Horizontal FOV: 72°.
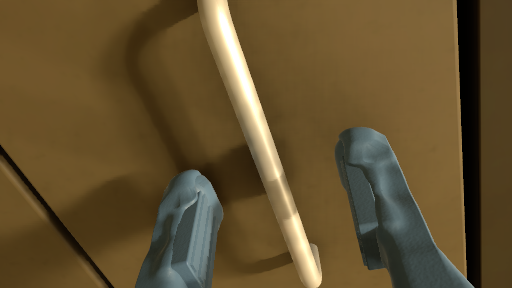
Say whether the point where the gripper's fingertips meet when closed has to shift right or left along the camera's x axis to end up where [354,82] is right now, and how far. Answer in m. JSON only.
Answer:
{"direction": "right", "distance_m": 0.028}

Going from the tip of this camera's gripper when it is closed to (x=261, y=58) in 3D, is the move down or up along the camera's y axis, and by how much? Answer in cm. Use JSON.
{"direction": "up", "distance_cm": 4.1}

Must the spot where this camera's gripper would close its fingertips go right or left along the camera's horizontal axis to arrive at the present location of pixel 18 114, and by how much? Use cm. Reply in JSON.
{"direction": "left", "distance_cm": 9.7}

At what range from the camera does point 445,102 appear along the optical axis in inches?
5.02

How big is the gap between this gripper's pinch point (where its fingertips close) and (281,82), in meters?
0.034

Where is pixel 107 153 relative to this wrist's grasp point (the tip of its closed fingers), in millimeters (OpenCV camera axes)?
(-66, -8, 20)

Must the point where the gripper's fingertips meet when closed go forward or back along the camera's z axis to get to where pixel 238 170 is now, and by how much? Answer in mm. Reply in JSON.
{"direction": "forward", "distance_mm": 23}

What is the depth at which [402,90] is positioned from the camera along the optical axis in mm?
125

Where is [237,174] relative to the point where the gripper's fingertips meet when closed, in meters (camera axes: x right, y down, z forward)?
(-0.014, 0.001, 0.024)

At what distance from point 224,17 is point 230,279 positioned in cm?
13.4

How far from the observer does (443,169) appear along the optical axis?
0.142 m

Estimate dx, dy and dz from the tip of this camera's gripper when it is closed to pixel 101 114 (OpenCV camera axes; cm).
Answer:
(-6.5, -2.3, 1.1)

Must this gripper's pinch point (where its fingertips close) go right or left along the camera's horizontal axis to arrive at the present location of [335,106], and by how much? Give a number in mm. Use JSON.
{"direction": "right", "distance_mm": 22}

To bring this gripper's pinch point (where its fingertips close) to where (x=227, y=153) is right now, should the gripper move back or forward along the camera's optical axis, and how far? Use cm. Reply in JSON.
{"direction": "forward", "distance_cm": 1.9}

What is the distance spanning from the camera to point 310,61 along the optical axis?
0.397 ft

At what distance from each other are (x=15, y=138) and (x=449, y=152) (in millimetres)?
170

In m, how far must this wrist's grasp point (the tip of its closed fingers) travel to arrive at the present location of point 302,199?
0.035

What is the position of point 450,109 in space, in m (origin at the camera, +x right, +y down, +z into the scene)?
(0.071, -0.013, 0.129)

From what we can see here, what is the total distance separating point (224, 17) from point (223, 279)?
0.441ft

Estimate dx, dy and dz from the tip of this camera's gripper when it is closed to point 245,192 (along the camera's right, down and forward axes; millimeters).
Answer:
(-11, 9, 28)
